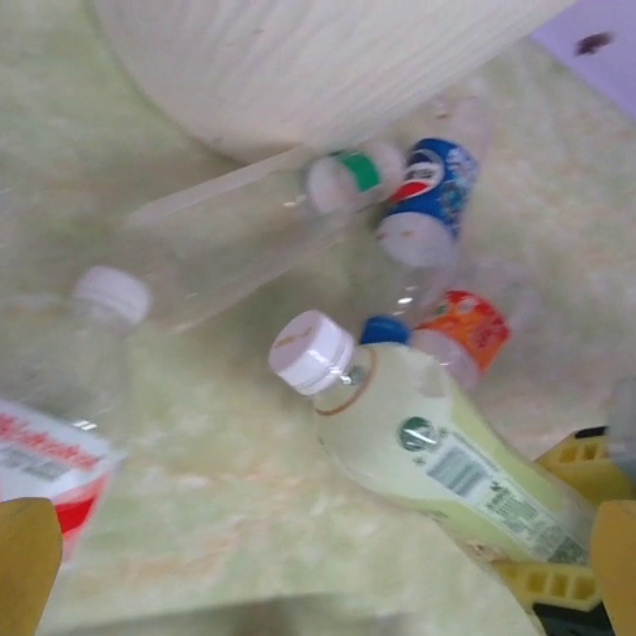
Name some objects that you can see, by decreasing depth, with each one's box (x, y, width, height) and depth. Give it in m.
clear plastic bottle: [358, 97, 134, 245]; 0.372 m
blue Pepsi bottle: [376, 97, 116, 170]; 0.359 m
orange label bottle: [417, 290, 95, 82]; 0.355 m
clear plastic bottle: [409, 259, 130, 132]; 0.353 m
clear plastic bottle: [113, 142, 291, 186]; 0.317 m
clear plastic bottle: [268, 311, 327, 251]; 0.201 m

